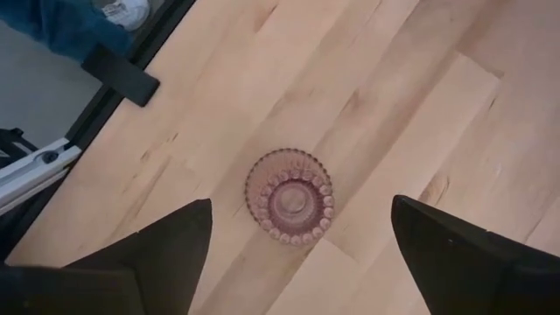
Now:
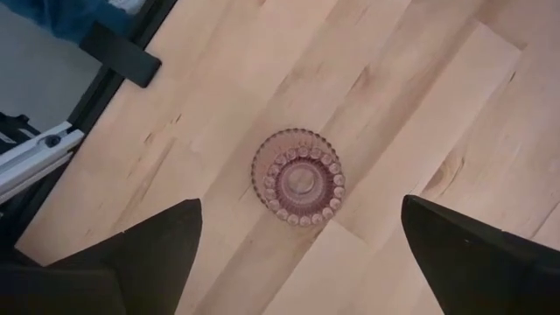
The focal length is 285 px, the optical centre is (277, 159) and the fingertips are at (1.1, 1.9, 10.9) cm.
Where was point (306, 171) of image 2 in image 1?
[298, 192]
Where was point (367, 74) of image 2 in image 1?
[356, 99]
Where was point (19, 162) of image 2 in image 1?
[15, 178]
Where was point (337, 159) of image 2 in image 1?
[328, 179]
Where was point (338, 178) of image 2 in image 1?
[327, 199]
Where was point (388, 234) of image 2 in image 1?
[377, 251]
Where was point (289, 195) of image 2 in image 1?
[281, 215]
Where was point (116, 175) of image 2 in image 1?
[112, 191]
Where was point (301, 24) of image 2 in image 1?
[294, 51]
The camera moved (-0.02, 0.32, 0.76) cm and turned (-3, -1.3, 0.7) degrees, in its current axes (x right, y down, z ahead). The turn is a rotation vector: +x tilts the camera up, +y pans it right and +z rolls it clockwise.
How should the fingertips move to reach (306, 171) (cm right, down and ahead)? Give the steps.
In image 1: (298, 192)
Lens distortion: small
Corrected for the turn = (298, 192) rotated by (3, 1.3, -0.7) degrees = (305, 177)
Shift in y = 177 - 171 = 6 px, too small to triangulate
Estimated depth ≈ 13.7 cm
Right of the camera = (x - centre x) * depth / focal length = (306 - 277) * 13.7 / 285 = 1.4 cm
Down from the camera = (y - centre y) * depth / focal length = (171 - 159) * 13.7 / 285 = 0.6 cm
From the fingertips = (right, down, depth) - fingertips = (1.4, 0.6, 13.7) - (1.1, 1.9, 10.9) = (0.3, -1.3, 2.8) cm
Between the fingers? no
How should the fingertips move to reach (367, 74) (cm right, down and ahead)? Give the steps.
In image 1: (356, 99)
Lens distortion: small
Corrected for the turn = (356, 99) rotated by (3, 1.3, -0.7) degrees = (363, 82)
Shift in y = 82 - 74 = 8 px, too small to triangulate
Estimated depth ≈ 21.9 cm
Right of the camera = (x - centre x) * depth / focal length = (367 - 277) * 21.9 / 285 = 6.9 cm
Down from the camera = (y - centre y) * depth / focal length = (74 - 159) * 21.9 / 285 = -6.5 cm
From the fingertips = (right, down, depth) - fingertips = (6.9, -6.5, 21.9) - (1.1, 1.9, 10.9) = (5.8, -8.4, 11.0) cm
Between the fingers? no
